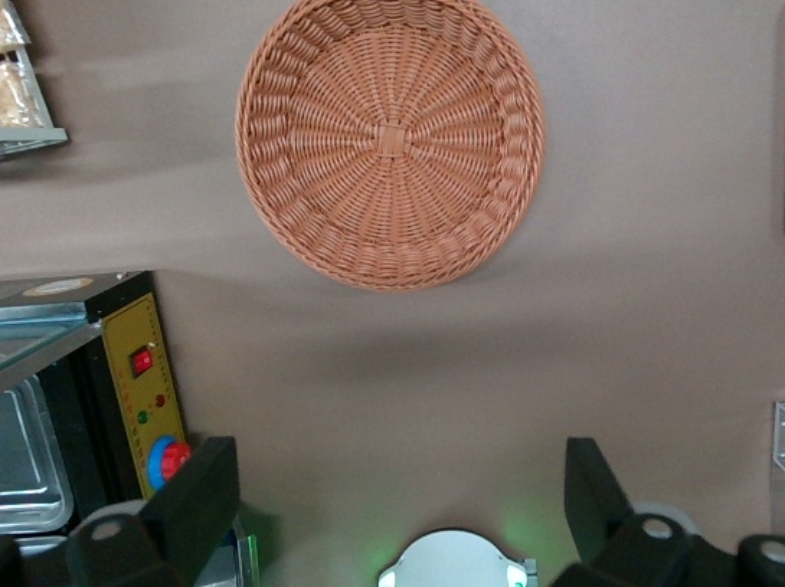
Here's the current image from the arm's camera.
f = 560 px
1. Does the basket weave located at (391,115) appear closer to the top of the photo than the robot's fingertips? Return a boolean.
true
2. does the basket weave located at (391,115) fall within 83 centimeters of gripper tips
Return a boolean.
true
